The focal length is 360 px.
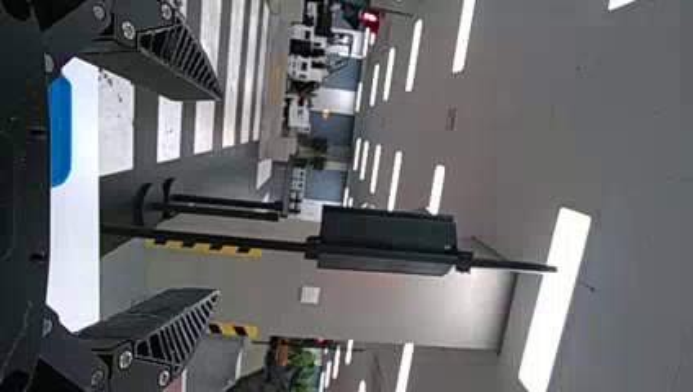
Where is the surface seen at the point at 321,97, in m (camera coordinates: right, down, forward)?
(-0.703, -2.619, 9.532)

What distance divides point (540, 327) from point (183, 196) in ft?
8.402

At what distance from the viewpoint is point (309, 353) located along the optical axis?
6.972m

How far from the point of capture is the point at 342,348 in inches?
266.86

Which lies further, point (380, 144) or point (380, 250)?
point (380, 144)

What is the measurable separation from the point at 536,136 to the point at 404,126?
3.782 metres

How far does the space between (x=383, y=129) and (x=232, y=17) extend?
4231mm

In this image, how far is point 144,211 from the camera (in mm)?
2170

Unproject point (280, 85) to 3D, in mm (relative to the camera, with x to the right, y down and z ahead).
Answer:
(-1219, -1979, 6436)

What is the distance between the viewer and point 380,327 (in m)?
2.551

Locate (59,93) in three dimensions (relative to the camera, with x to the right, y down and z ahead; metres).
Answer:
(-0.309, -0.108, 0.376)

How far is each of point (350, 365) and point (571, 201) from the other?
553.0cm

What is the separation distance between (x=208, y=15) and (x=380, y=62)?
580.4 cm

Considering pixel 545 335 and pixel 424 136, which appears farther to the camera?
pixel 424 136

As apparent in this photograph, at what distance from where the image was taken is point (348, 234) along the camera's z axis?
175.7 cm

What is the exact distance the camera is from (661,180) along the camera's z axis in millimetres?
1602

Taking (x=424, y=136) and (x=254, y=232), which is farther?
(x=424, y=136)

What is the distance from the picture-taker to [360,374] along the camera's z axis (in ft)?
20.981

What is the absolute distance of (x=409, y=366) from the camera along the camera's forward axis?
177.36 inches

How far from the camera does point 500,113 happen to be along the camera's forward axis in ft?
10.062

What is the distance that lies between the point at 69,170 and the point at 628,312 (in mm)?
2189

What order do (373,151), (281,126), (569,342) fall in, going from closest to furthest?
(569,342)
(281,126)
(373,151)

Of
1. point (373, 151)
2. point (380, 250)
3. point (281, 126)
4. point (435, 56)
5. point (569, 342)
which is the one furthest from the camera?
point (373, 151)
